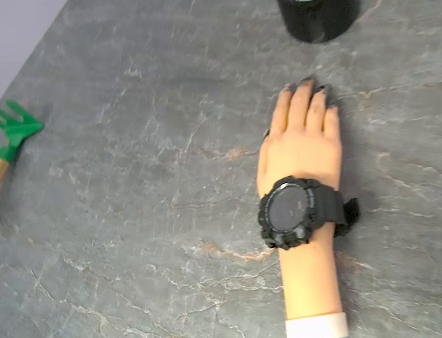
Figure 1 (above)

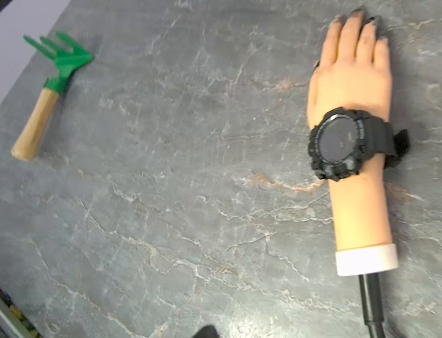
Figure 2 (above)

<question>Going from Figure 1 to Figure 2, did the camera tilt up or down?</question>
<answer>down</answer>
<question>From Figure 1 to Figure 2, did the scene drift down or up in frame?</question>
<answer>up</answer>
